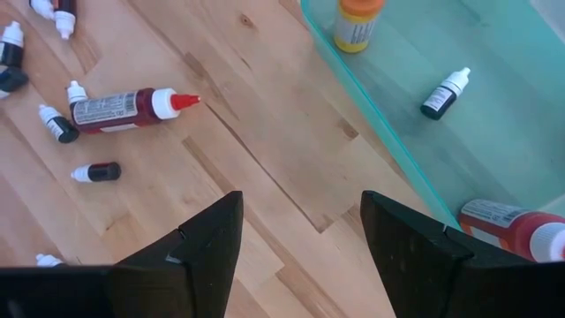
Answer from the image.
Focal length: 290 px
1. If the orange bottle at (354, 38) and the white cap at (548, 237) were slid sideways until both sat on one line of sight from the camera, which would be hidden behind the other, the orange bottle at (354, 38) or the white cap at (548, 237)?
The orange bottle.
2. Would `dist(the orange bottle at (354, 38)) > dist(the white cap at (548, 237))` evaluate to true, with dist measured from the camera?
Yes.
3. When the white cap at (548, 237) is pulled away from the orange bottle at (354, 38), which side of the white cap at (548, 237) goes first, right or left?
Right.
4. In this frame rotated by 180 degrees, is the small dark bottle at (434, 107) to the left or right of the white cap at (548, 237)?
Right.
